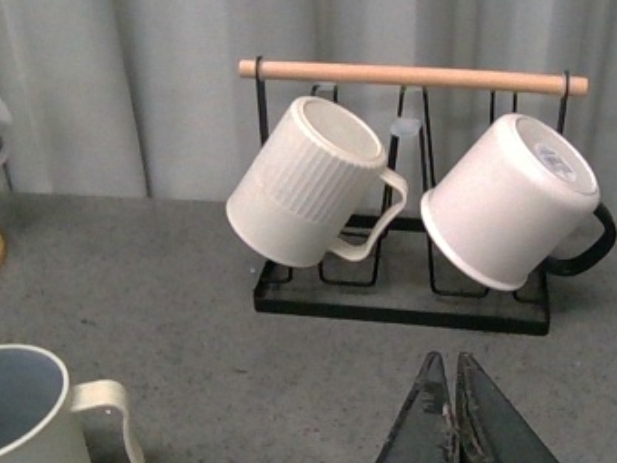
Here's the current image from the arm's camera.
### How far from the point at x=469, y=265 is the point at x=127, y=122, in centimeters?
37.5

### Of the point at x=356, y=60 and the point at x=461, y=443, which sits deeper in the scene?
point at x=356, y=60

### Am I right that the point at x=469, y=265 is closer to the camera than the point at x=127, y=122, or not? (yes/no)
yes

